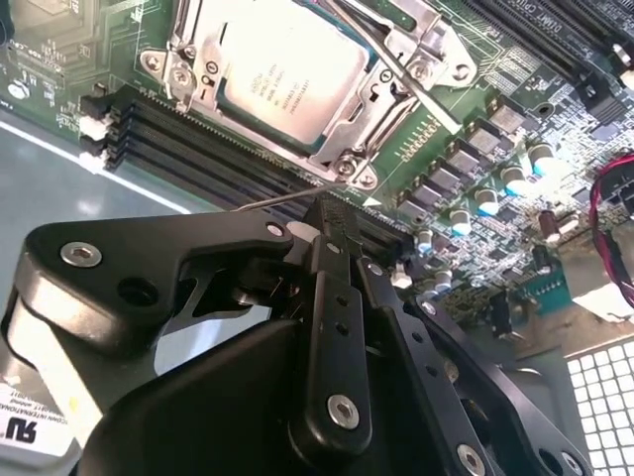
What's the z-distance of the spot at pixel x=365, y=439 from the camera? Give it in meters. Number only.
0.061
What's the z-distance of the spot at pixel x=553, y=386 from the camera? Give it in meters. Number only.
0.175
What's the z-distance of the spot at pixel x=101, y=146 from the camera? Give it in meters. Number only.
0.160
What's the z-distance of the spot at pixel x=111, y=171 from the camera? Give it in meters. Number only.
0.183
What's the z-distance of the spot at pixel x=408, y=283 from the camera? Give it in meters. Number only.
0.185
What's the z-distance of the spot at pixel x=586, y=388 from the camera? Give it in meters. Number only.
0.163
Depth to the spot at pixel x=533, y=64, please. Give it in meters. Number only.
0.120
